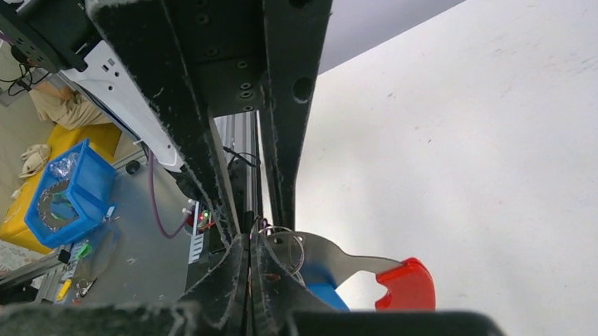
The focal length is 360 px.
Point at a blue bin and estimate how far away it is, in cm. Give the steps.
Location: (88, 192)
Endpoints: (29, 228), (111, 166)
Span in pixels = √((111 − 29)² + (228 − 166)²) = 103 px
True span ≈ 24.4 cm
Distance from the camera = focal length × true span / span in pixels = 360 × 24.4 / 103 = 85.3 cm
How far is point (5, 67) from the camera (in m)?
0.810
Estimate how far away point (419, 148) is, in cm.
50.8
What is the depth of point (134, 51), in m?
0.111
